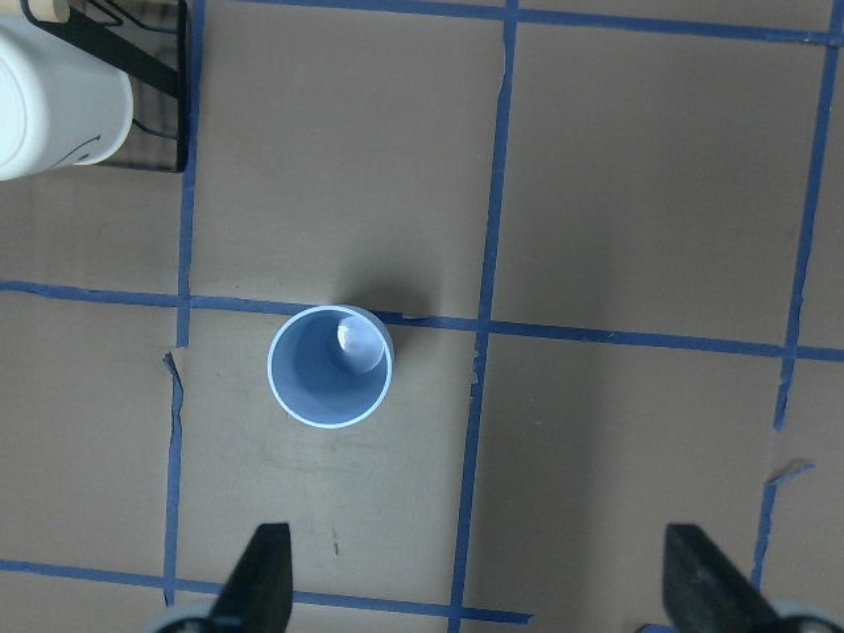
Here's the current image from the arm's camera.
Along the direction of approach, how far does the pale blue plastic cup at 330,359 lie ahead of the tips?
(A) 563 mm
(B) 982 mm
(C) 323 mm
C
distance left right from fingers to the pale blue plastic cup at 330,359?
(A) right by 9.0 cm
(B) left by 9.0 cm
B
